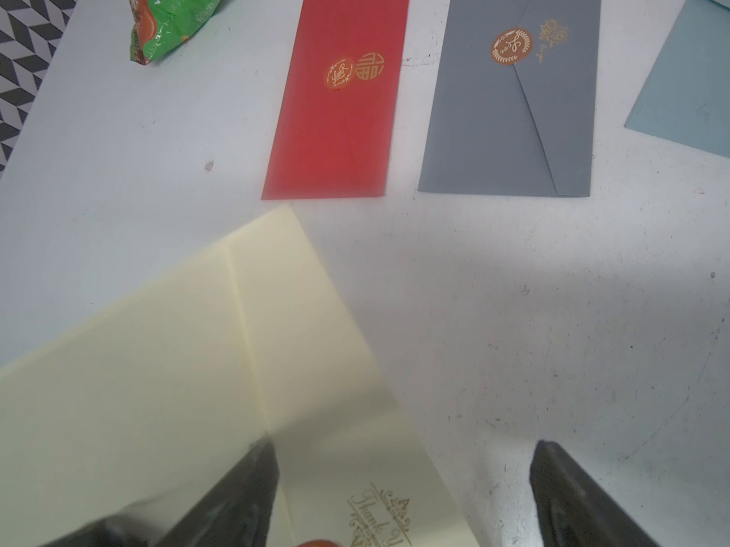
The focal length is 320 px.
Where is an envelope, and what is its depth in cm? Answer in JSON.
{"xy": [511, 122], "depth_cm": 22.5}
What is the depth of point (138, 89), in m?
0.374
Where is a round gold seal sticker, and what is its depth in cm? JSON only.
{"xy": [511, 47], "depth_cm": 23.9}
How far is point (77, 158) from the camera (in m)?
0.376
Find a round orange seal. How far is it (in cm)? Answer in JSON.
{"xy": [340, 73], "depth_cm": 28.5}
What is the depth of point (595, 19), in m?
0.225
